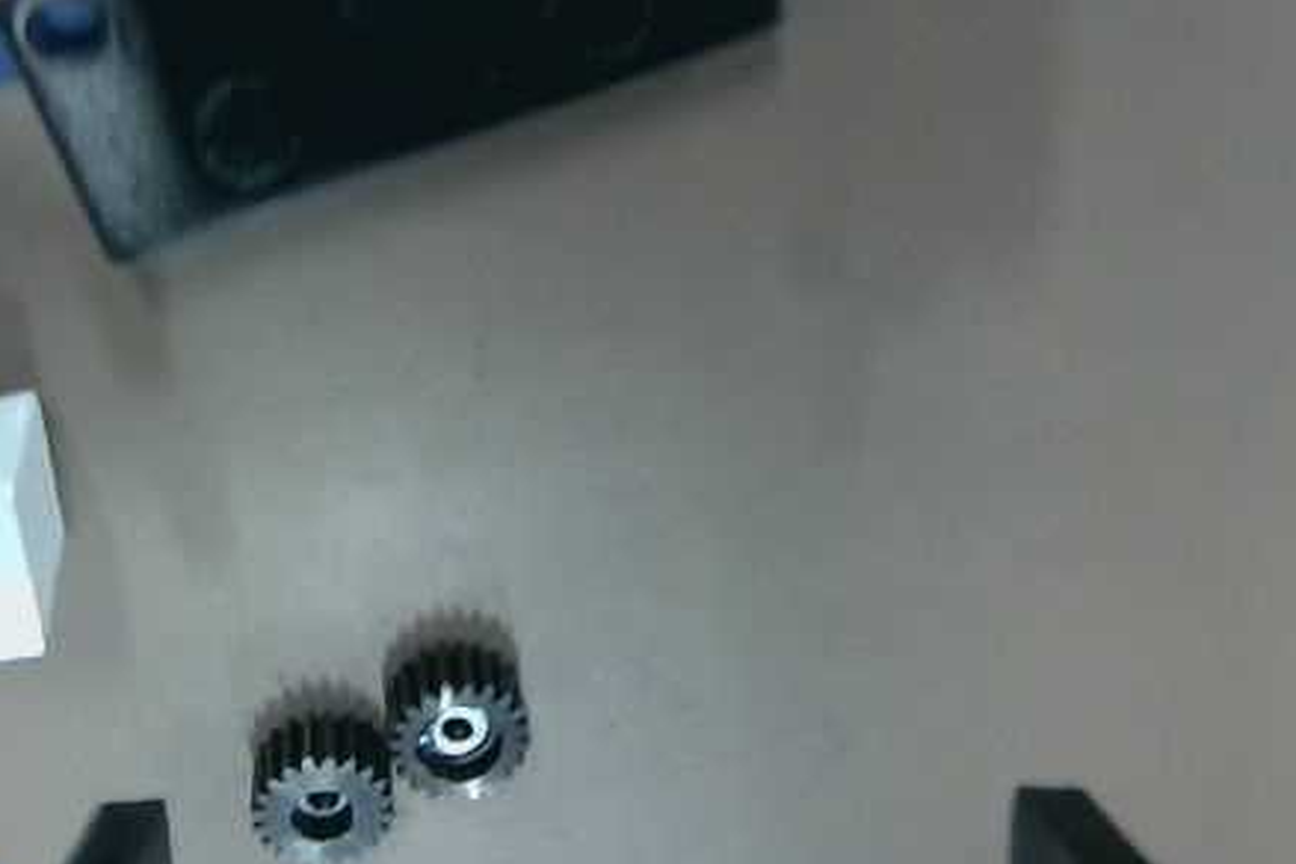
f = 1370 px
Prompt: Does the small toothed bearing gear at column 457, row 711 measure wider than 0.9 centimeters across?
Response: Yes

